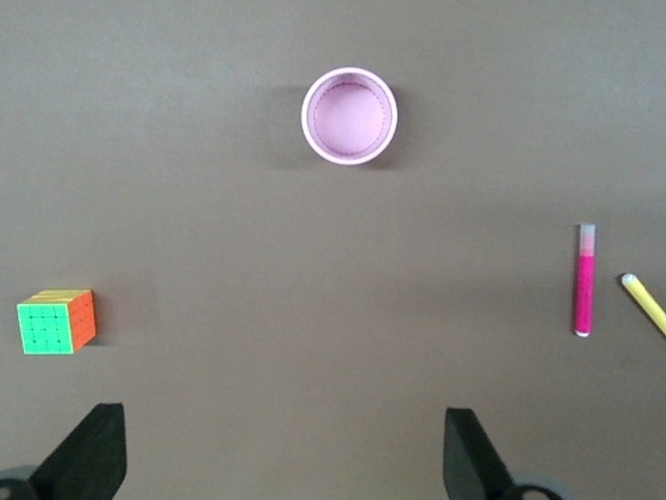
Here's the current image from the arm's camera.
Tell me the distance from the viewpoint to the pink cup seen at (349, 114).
Looks like 0.597m.
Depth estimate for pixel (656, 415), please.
It's 0.668m away.
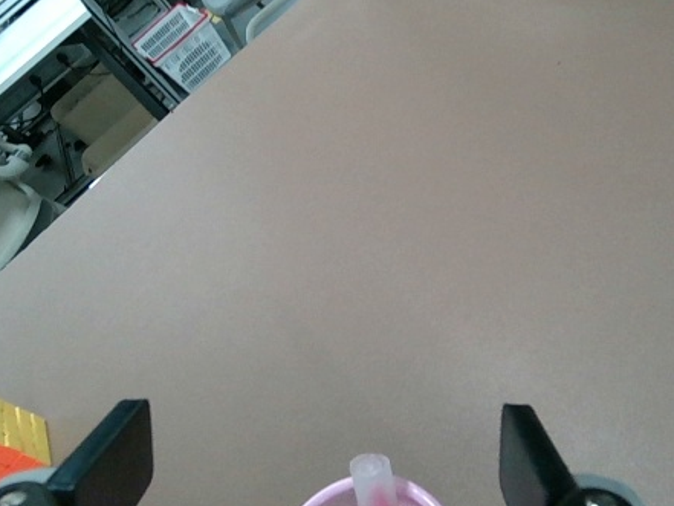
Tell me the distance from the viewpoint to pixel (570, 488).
Looks like 0.114m.
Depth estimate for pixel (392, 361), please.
It's 0.384m away.
